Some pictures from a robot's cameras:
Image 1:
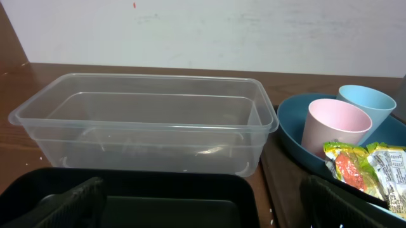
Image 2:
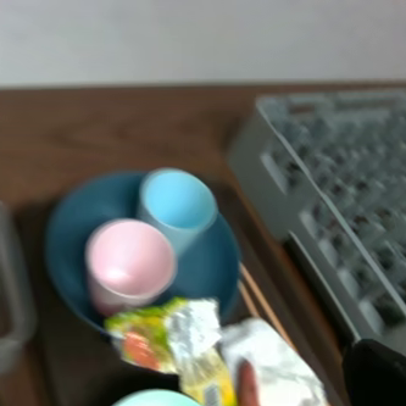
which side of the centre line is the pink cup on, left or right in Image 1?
Right.
